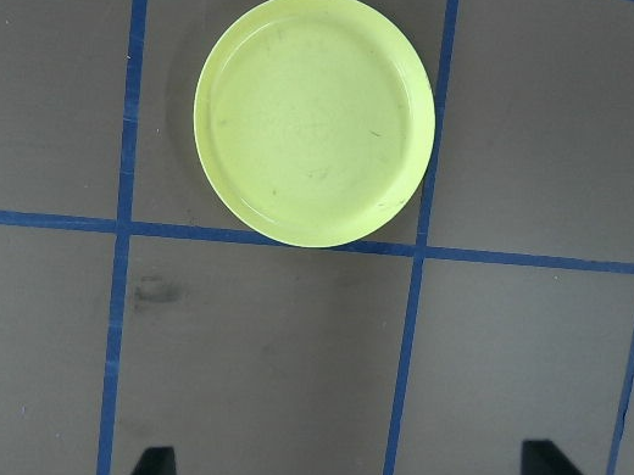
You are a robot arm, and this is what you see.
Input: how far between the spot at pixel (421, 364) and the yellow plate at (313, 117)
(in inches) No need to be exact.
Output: ~9 in
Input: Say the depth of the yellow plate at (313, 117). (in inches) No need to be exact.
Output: ~17 in
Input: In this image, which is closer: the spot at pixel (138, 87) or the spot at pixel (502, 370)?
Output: the spot at pixel (138, 87)
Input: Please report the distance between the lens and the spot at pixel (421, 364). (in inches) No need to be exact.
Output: ~19 in
